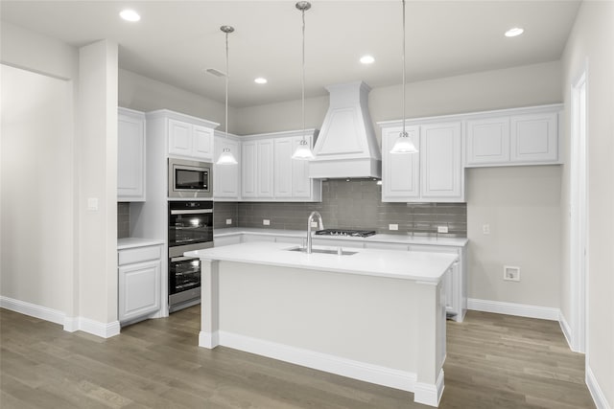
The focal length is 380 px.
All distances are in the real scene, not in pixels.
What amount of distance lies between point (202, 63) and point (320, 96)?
76.4 inches

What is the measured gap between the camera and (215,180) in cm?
554

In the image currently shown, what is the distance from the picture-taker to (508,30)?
356 cm

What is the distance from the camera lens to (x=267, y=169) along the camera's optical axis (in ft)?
19.3

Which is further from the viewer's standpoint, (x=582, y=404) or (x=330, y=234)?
(x=330, y=234)

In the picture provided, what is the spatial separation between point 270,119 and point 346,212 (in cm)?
205

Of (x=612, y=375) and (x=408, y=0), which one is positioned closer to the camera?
(x=612, y=375)

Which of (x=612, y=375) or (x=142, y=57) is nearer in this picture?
(x=612, y=375)

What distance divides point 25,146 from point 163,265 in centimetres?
209

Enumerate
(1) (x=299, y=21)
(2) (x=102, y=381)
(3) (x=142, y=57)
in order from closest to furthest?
(2) (x=102, y=381) → (1) (x=299, y=21) → (3) (x=142, y=57)

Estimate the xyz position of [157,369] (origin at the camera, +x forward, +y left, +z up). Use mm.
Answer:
(3041, 1183, -1308)

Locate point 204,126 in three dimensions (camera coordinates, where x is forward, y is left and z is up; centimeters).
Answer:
(497, 132, 101)

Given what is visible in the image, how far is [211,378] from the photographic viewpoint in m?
2.87

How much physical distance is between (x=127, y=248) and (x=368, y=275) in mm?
2690

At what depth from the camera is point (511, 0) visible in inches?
119

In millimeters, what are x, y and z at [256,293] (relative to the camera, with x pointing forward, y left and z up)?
(3346, 439, -778)

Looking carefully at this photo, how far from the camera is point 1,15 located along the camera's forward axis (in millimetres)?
3279

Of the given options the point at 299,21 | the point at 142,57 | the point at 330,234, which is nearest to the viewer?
the point at 299,21

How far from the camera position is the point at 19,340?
11.9 feet

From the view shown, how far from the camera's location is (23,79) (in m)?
4.39

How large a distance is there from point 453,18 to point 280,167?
3.12 m

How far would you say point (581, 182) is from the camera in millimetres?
3375

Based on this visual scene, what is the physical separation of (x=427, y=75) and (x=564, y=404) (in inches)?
146
